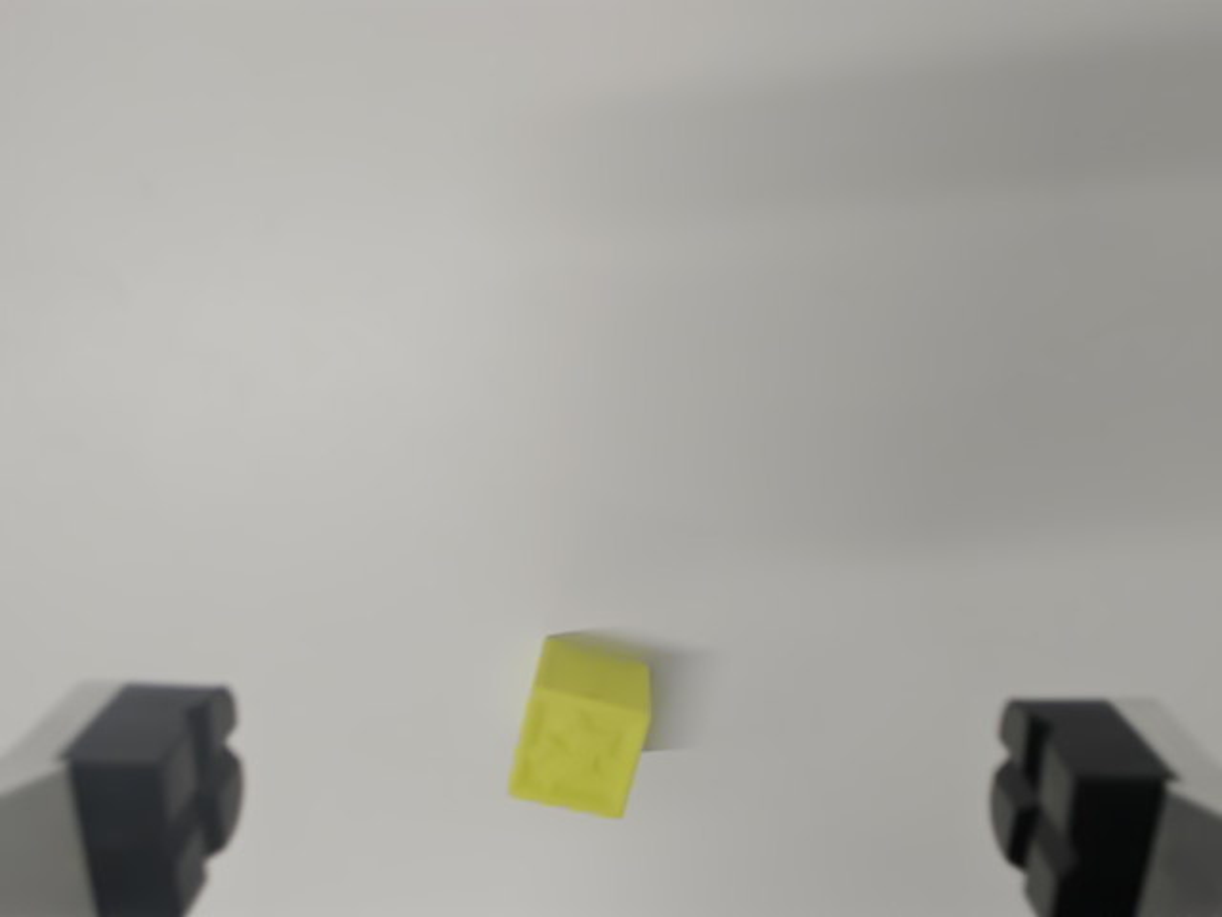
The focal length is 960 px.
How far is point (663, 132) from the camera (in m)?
0.42
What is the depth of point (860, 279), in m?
0.43
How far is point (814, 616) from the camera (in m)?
0.47
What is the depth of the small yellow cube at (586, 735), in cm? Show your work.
Real size ≈ 8.1 cm
Edge pixels: (570, 809), (609, 639)
Size in pixels = √((609 - 570)² + (809 - 639)²) = 174 px
Distance = focal length × real size / size in pixels = 960 × 8.1 / 174 = 44.7 cm
